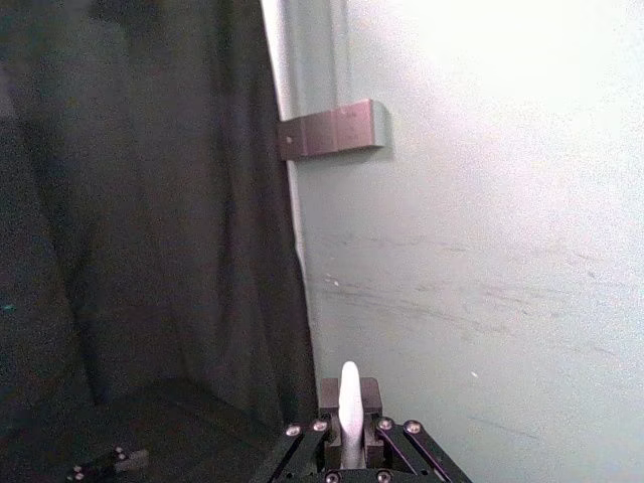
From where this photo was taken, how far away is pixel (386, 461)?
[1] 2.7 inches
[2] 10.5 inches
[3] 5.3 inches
[3]
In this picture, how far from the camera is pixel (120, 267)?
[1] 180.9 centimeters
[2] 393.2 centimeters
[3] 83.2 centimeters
[3]
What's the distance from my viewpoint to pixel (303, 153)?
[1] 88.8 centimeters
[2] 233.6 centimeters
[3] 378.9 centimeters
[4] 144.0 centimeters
[1]
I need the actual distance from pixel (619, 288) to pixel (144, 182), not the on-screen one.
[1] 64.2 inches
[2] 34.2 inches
[2]
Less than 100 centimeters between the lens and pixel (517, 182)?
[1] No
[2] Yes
[2]
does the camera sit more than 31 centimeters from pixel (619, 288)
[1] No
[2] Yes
[2]
